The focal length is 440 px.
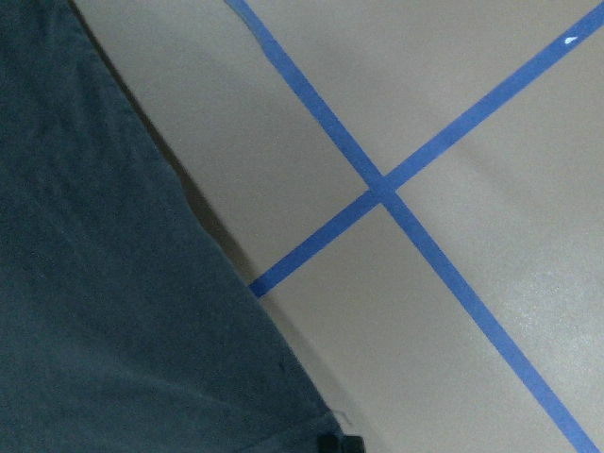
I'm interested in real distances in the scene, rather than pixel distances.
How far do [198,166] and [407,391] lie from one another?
0.584 feet

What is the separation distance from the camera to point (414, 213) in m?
0.25

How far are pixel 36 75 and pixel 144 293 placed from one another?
0.459 ft

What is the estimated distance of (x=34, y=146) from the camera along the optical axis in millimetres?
249

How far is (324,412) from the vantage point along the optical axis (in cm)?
20.8

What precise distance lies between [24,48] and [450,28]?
0.24 m

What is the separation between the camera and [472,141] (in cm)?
24.2

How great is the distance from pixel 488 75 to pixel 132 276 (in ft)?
0.74

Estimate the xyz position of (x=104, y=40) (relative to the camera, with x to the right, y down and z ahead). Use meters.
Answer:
(-0.115, -0.107, 0.252)

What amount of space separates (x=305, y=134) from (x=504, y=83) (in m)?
0.11

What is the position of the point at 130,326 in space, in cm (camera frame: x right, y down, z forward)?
(-9.5, 5.6, 24.1)

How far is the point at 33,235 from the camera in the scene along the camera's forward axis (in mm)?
248

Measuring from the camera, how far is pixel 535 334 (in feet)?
0.81

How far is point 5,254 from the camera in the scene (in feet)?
0.81

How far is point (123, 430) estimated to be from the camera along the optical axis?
238mm

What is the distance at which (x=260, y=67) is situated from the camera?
9.73 inches

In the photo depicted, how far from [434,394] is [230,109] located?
0.20 meters

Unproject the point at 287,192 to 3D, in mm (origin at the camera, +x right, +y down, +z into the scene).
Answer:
(-9, -18, 250)
